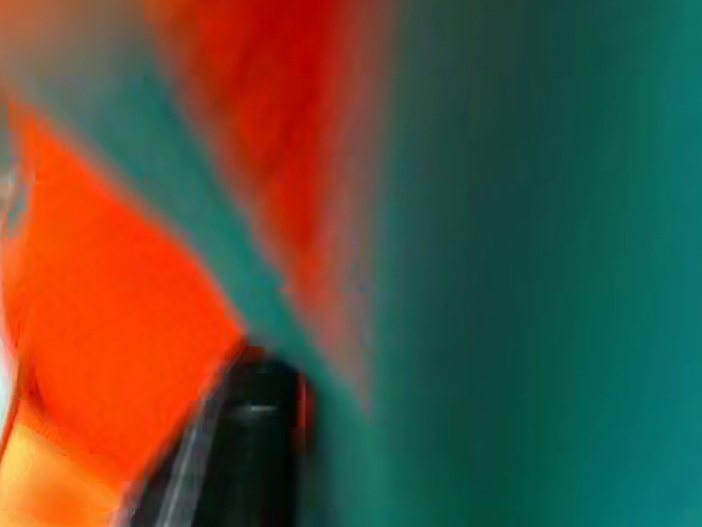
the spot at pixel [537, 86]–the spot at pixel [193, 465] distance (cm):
5
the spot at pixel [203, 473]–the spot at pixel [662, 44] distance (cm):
6
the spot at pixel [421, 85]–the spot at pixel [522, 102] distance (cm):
1
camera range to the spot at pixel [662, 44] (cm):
7
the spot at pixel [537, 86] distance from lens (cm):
7
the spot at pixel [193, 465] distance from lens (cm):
7
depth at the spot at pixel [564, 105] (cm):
7
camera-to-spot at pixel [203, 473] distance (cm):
7
